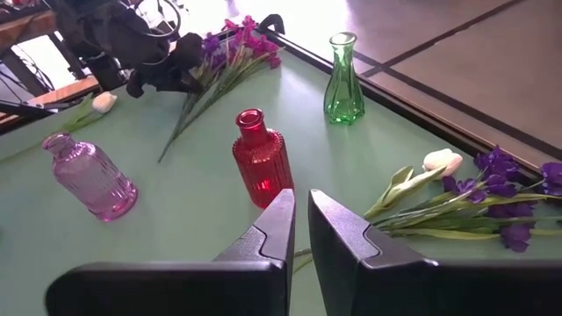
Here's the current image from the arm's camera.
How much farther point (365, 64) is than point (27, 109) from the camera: 163 cm.
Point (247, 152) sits 31 cm from the camera.
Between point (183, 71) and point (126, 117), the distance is 17 cm.
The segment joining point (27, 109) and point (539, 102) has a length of 224 cm.
